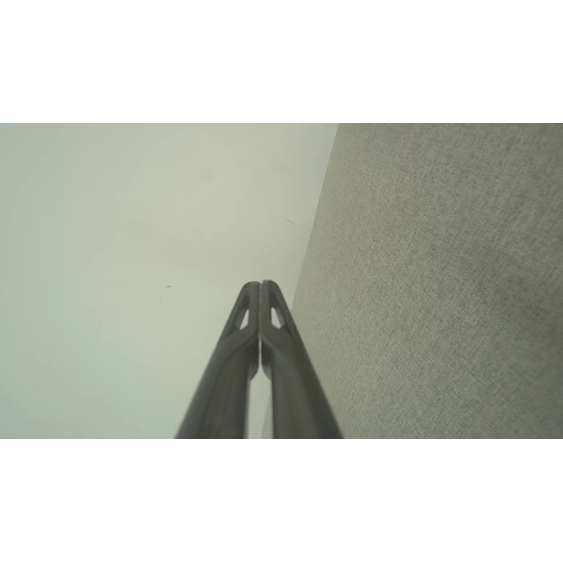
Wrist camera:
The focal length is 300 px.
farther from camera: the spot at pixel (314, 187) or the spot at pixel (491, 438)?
The spot at pixel (314, 187), by depth.
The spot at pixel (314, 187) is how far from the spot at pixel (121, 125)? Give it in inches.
That's roughly 14.4 inches.
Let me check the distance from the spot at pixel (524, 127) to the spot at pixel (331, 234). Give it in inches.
The distance is about 9.1 inches.
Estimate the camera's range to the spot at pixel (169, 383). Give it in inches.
Around 31.3 inches.
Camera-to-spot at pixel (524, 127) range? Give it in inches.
About 5.7 inches.
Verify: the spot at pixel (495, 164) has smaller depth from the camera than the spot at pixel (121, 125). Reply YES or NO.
YES
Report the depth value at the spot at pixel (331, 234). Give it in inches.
Somewhere near 14.5 inches.
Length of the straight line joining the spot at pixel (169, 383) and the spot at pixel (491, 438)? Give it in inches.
~31.2 inches
